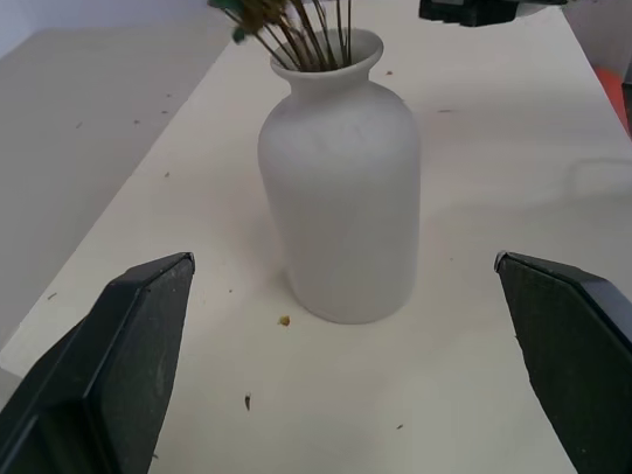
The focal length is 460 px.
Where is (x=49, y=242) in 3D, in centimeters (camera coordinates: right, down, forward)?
(-20.0, 0.4, 33.7)

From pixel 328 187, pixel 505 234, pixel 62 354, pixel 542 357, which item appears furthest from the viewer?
pixel 505 234

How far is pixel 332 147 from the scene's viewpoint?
19.2 centimetres

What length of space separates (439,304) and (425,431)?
2.79 inches

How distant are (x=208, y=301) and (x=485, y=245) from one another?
0.550 feet

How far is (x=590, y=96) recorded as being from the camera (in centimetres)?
38.1

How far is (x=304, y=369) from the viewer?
0.233 m

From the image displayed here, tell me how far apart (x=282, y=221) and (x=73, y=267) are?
0.179 m

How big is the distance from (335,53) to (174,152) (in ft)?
0.805

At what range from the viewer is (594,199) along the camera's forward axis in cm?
29.5

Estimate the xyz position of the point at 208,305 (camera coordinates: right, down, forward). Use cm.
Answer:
(-6.4, 4.1, 27.1)

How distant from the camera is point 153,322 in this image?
0.076 metres

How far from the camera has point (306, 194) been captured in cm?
20.5

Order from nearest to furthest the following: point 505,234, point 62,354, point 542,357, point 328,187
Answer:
point 62,354, point 542,357, point 328,187, point 505,234

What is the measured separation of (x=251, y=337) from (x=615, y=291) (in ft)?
0.654

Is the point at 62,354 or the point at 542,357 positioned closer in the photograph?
the point at 62,354

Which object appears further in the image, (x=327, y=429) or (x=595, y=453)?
(x=327, y=429)

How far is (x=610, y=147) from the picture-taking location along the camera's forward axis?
332 millimetres

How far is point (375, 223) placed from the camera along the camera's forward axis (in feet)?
0.707

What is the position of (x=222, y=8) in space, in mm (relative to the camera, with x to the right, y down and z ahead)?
(-38, -93, 183)

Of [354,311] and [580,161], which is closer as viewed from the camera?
[354,311]

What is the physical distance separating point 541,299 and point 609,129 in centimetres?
32.9

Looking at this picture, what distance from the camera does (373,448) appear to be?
0.200 metres
